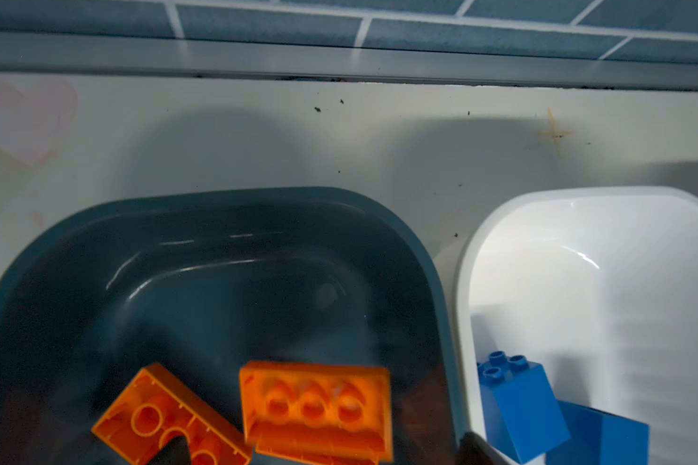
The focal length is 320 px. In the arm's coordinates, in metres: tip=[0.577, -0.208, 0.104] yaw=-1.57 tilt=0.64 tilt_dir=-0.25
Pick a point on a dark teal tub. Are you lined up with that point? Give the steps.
Dark teal tub: at (225, 201)
Going straight down, the gripper lands at: (308, 417)
Error right in the picture ≈ -0.033 m
Error up in the picture ≈ 0.075 m
Picture right, in the arm's axes = (cos(yaw), sin(yaw)) = (cos(-1.57), sin(-1.57)) = (0.001, -1.000)
Picture up, in the arm's axes = (-sin(yaw), cos(yaw)) = (1.000, 0.001)
Move = error right × picture right + error up × picture up = -0.033 × (0.001, -1.000) + 0.075 × (1.000, 0.001) = (0.075, 0.033) m
Goal = tip + move = (0.577, -0.208) + (0.075, 0.033) = (0.652, -0.175) m
Length of the move = √(0.075² + 0.033²) = 0.082 m
Lined up (within 0.02 m)? 0.082 ≥ 0.02, so no
